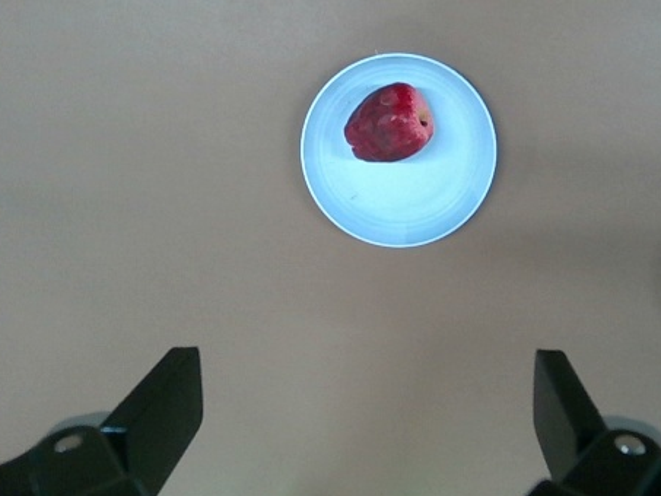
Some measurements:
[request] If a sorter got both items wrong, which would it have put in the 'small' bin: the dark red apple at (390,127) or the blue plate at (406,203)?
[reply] The blue plate
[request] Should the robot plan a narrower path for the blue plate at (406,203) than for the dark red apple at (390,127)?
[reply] No
